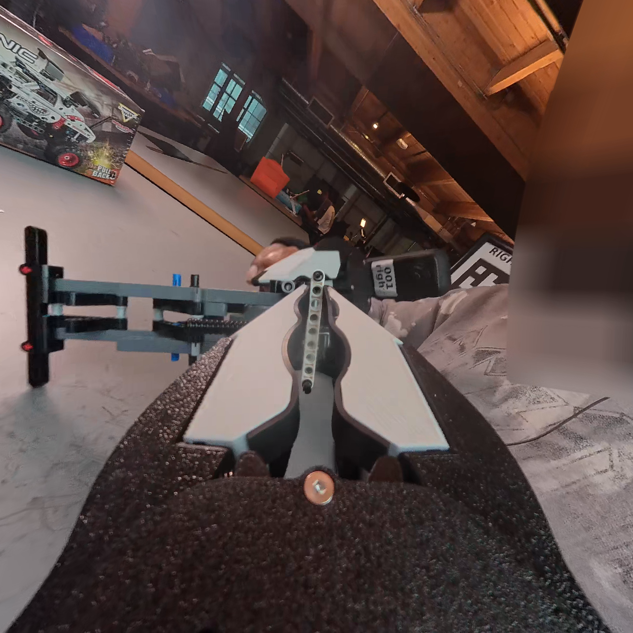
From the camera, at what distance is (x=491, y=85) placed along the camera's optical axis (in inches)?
121.66

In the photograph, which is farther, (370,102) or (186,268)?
(370,102)

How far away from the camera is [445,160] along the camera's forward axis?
3.63 meters

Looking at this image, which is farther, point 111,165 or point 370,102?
point 370,102

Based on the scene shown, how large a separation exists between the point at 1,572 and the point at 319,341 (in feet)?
0.57

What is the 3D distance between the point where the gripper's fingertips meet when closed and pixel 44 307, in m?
0.16

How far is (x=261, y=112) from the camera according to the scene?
4.66 meters

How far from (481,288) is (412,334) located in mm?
114

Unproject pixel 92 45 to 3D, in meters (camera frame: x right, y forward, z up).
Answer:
(-1.814, 2.150, 2.198)

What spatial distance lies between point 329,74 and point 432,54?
204.6cm

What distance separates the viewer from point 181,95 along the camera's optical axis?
3438 millimetres

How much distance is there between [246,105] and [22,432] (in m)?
5.60

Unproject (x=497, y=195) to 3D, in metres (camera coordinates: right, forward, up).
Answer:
(2.530, 3.709, 1.692)

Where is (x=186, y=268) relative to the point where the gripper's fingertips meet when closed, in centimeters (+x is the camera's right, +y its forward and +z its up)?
(-21.1, 27.9, 6.4)

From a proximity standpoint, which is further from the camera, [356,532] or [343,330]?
[343,330]

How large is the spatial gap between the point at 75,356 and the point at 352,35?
469.7cm

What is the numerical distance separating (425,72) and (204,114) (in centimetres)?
300.5

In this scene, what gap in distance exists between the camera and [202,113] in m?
3.81

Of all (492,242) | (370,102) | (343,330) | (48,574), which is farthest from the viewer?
(370,102)

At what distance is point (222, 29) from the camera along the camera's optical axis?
346.9cm

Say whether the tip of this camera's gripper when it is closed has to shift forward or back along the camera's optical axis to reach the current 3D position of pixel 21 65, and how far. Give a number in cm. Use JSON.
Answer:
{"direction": "forward", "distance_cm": 17.2}

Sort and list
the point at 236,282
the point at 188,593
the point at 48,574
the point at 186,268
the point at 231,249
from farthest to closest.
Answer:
1. the point at 231,249
2. the point at 236,282
3. the point at 186,268
4. the point at 48,574
5. the point at 188,593

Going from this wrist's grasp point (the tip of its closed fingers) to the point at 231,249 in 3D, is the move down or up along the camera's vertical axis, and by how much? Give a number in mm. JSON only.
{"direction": "up", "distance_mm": 149}

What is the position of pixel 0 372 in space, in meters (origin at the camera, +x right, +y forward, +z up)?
(-0.203, 0.170, -0.036)

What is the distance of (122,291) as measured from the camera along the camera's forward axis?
6.12 inches

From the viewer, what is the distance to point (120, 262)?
13.14 inches

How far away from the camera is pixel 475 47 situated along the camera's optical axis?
3.01 metres
